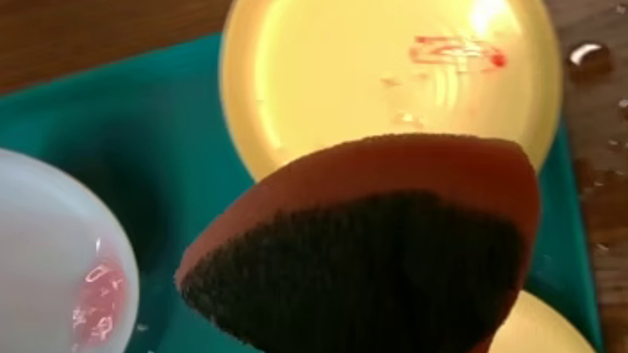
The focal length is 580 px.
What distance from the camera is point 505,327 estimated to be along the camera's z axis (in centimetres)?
32.4

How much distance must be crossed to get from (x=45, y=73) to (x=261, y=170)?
7.27 inches

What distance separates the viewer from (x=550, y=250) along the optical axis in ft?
1.031

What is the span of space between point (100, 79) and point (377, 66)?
7.47 inches

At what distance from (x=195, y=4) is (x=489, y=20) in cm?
18.6

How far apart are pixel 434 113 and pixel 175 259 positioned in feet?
0.670

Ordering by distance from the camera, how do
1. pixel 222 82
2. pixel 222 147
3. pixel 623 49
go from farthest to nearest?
pixel 222 147
pixel 222 82
pixel 623 49

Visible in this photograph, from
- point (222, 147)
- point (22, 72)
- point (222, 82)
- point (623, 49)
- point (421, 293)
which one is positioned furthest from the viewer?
point (22, 72)

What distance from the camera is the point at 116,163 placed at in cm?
41.4

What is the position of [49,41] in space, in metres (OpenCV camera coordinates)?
(-0.178, -0.092, 0.422)

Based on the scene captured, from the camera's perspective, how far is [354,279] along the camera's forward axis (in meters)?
0.089

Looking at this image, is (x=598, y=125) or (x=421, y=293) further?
(x=598, y=125)

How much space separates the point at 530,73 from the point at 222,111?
19.1cm

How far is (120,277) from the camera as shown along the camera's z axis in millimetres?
338

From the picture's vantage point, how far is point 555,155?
11.86 inches

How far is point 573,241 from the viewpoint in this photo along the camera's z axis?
0.993 feet

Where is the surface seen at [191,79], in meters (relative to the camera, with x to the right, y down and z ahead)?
(-0.076, -0.062, 0.383)

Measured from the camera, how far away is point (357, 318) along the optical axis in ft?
0.290

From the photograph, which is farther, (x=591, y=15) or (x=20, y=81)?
(x=20, y=81)

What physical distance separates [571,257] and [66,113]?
0.344m

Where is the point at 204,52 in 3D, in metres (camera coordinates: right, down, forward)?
(-0.067, -0.077, 0.374)

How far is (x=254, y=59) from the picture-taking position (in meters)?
0.340

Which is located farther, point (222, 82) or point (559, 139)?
point (222, 82)
